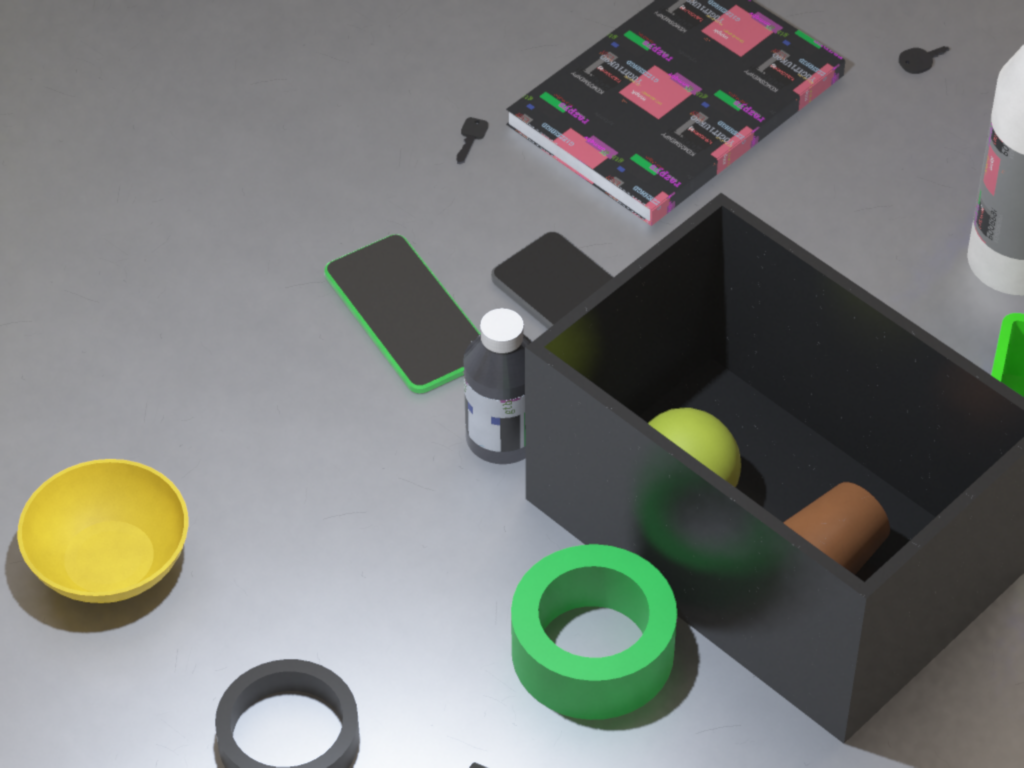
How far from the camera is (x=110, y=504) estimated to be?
208.7cm

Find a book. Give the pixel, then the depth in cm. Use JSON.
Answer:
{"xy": [674, 98], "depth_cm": 233.7}

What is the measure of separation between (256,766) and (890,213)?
70.0 cm

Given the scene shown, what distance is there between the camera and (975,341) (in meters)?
2.197

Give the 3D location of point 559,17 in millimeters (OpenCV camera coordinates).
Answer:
(40, -306, 2424)

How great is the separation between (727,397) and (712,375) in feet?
0.077

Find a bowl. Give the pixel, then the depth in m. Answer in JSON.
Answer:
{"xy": [103, 530], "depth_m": 2.082}

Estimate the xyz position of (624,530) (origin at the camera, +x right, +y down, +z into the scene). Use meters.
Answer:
(0.078, 0.102, 2.021)

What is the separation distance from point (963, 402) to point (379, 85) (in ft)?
2.056

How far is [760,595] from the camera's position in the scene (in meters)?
1.935

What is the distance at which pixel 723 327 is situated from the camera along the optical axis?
2147 mm

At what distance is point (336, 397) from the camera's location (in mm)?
2165

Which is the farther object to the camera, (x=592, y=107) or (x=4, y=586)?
(x=592, y=107)

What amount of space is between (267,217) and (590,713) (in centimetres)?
52.7

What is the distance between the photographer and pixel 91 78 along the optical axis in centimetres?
238.0

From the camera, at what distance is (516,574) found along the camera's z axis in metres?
2.061

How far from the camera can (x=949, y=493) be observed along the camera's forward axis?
205.7cm

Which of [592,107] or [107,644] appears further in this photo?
[592,107]

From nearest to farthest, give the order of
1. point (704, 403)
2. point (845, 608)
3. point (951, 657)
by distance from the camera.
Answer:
point (845, 608), point (951, 657), point (704, 403)
